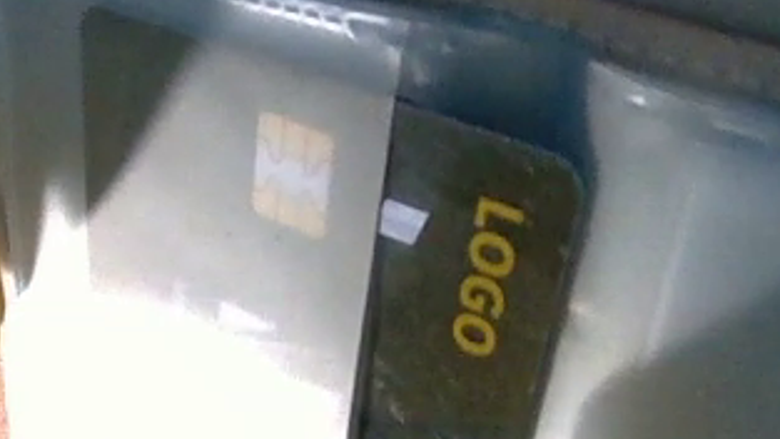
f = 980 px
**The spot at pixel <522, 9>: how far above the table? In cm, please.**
It's 0.0 centimeters up.

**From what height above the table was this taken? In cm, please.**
It's 7.8 centimeters up.

